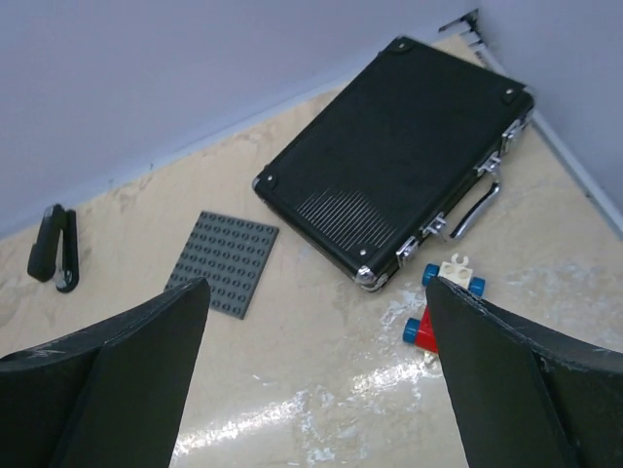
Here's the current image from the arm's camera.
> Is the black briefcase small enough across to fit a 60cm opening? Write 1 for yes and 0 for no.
1
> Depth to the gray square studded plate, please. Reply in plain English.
About 51.0cm.
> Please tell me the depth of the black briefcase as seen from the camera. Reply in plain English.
Around 43.8cm.
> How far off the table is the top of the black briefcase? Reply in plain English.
It reaches 6.4cm.
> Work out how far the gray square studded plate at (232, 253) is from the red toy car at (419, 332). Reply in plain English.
26.4cm or so.
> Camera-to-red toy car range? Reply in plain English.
Approximately 37.1cm.
